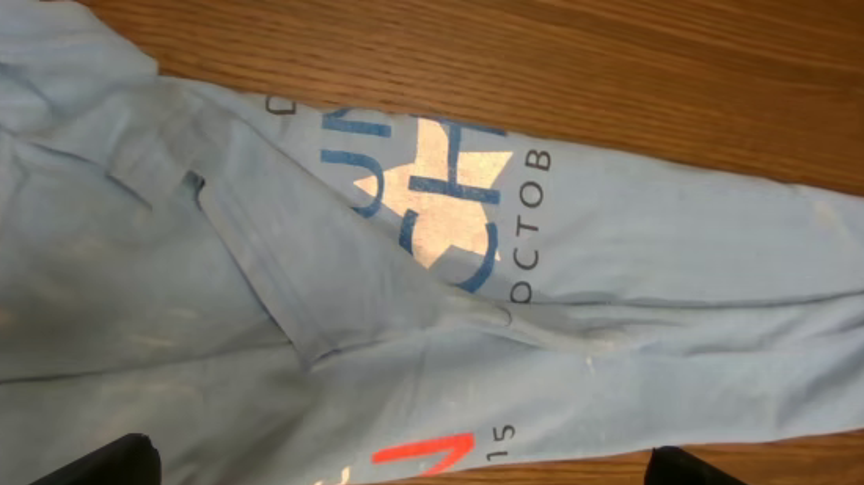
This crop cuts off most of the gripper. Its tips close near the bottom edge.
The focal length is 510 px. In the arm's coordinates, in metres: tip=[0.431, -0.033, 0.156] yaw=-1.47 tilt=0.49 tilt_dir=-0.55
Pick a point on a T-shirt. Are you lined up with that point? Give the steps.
T-shirt: at (346, 295)
Going straight down, the gripper lands at: (305, 332)
Error right in the image: about 0.021 m
Error up in the image: about 0.015 m
Image right, in the arm's axes = (cos(yaw), sin(yaw)) = (cos(-1.47), sin(-1.47)) = (0.101, -0.995)
Image up, in the arm's axes = (-sin(yaw), cos(yaw)) = (0.995, 0.101)
Move = error right * image right + error up * image up = 0.021 * (0.101, -0.995) + 0.015 * (0.995, 0.101) = (0.017, -0.019) m
Goal = tip + move = (0.431, -0.033) + (0.017, -0.019) = (0.448, -0.052) m
Distance to move = sqrt(0.017^2 + (-0.019)^2) = 0.025 m
Lined up (within 0.02 m)? 0.025 >= 0.02, so no
